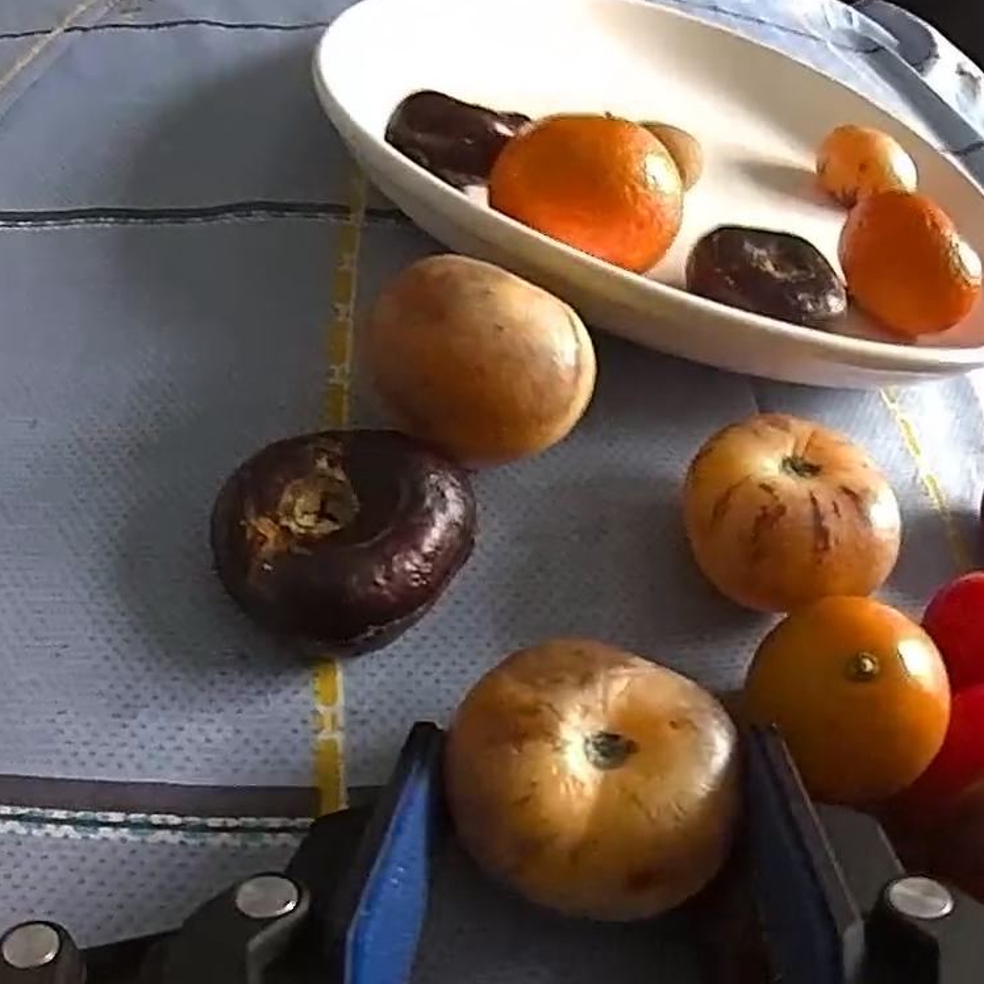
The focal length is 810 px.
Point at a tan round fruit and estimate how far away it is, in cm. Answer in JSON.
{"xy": [482, 365], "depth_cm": 13.9}
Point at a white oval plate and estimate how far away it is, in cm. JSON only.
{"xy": [533, 50], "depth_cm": 28.8}
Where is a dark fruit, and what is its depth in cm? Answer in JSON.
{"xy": [336, 537], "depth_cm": 13.0}
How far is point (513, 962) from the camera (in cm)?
11.5
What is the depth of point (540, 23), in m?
0.290
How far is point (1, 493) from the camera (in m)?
0.134
